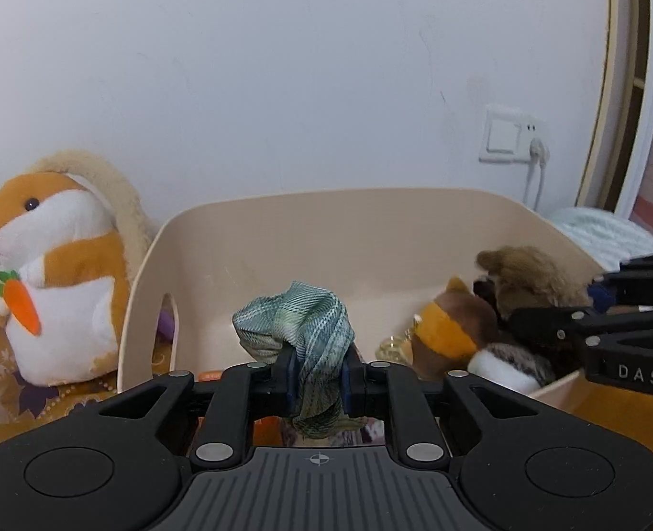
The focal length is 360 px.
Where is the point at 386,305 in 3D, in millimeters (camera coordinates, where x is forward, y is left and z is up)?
(338, -57, -38)

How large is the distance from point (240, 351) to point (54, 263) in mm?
164

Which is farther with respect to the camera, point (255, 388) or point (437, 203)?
point (437, 203)

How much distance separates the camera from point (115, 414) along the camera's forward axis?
0.234ft

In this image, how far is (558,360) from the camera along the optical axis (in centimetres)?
15.5

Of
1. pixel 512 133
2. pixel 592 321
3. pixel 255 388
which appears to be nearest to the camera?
pixel 255 388

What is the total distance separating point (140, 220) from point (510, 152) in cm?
55.3

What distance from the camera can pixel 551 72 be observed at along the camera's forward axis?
469 millimetres

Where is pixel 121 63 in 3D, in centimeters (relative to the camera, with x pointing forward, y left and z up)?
(26.6, 20.0, 19.7)

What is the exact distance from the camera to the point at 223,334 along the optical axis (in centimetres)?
29.7

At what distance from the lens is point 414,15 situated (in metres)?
0.349

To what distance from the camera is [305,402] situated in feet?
0.417

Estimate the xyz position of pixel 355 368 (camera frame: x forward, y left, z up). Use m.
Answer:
(0.112, -0.009, -0.033)

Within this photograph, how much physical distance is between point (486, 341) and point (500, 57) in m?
0.439

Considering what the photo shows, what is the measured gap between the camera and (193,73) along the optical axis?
304mm

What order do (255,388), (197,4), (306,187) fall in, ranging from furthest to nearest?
1. (306,187)
2. (197,4)
3. (255,388)

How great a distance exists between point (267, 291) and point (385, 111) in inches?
10.49

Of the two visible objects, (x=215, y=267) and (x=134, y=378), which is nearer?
(x=134, y=378)

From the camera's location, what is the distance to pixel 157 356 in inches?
10.99

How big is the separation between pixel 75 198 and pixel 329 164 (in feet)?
0.956

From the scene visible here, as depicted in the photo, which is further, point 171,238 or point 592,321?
point 171,238

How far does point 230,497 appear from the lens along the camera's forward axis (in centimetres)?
4.8

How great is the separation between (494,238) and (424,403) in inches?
10.87
